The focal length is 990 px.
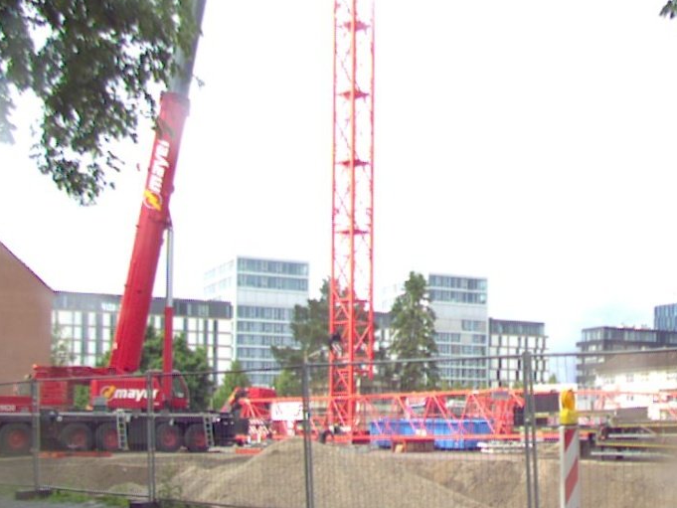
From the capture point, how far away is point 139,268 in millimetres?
49073

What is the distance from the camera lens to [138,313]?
160ft

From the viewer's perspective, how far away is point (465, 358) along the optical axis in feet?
34.1

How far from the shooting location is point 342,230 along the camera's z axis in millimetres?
67399

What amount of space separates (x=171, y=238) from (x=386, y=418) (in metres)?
20.5

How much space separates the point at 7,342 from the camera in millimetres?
62650

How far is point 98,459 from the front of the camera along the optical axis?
4152 cm

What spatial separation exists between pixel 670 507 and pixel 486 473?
833 centimetres

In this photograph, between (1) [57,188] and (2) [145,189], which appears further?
(2) [145,189]

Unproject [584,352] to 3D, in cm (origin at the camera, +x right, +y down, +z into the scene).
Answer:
(237, 92, 935)

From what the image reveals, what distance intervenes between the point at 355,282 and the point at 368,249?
2.67 metres

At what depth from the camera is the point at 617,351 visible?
29.5 feet

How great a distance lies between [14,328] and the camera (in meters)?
63.1

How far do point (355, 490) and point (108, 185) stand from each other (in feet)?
55.5

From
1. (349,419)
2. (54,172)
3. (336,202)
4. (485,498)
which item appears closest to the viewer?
(54,172)

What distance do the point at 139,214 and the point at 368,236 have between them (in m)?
20.7

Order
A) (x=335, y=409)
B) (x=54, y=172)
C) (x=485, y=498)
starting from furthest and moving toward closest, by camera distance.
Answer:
(x=335, y=409) > (x=485, y=498) > (x=54, y=172)

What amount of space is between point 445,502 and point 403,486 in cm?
170

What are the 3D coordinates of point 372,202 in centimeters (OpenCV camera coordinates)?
(239, -322, 6707)

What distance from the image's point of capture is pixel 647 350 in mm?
8827

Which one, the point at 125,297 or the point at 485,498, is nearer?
the point at 485,498

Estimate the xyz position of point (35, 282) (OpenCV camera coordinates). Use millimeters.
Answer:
(-18850, 1963, 64409)

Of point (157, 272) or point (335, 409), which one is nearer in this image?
point (157, 272)
